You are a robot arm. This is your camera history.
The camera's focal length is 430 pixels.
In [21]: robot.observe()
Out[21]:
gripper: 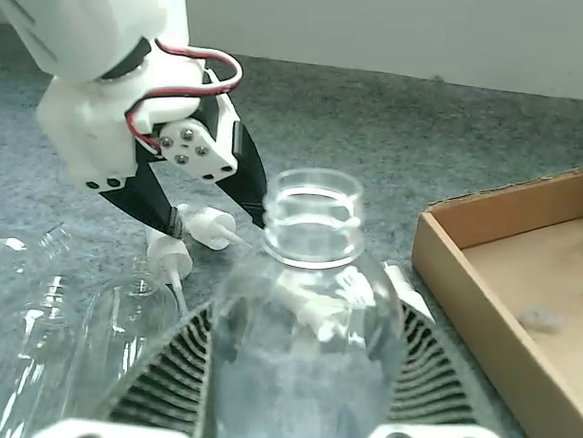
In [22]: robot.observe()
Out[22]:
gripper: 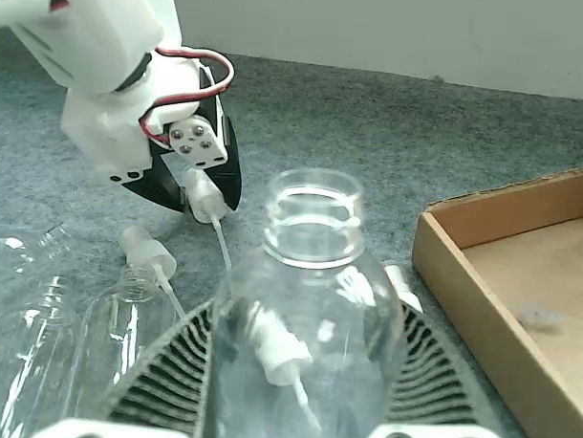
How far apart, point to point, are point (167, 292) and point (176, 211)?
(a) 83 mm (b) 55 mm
(b) 55 mm

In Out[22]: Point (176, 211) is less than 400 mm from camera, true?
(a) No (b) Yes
(b) Yes

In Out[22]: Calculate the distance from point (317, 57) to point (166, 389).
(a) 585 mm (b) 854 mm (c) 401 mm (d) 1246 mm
(c) 401 mm

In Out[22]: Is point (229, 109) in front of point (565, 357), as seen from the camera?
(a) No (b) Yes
(a) No

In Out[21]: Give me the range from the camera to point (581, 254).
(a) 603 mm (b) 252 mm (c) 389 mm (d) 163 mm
(b) 252 mm

